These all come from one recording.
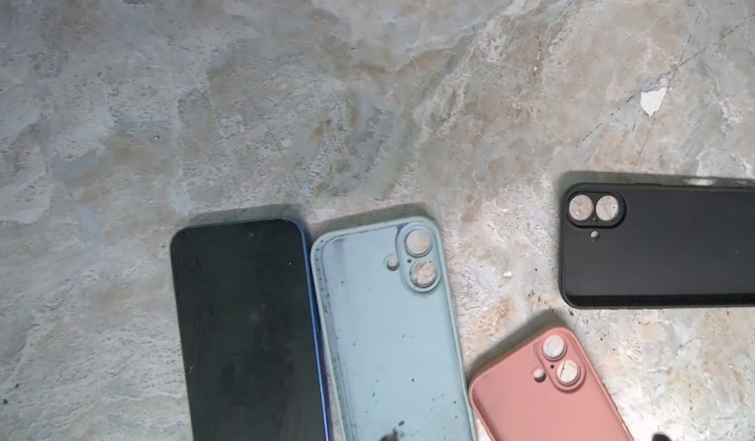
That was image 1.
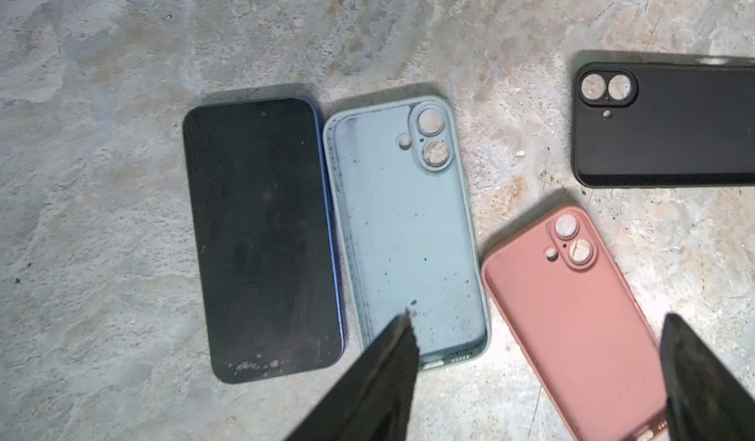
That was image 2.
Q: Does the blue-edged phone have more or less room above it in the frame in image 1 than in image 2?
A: more
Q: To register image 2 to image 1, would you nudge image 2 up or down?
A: down
